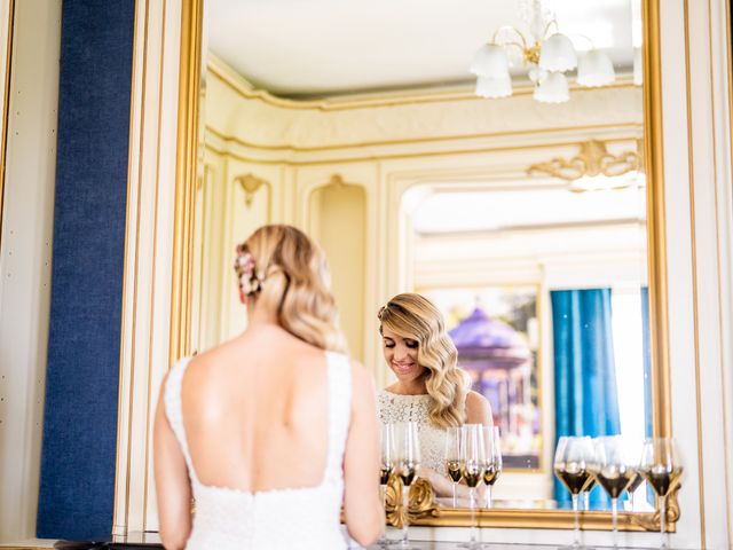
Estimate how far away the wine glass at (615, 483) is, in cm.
241.6
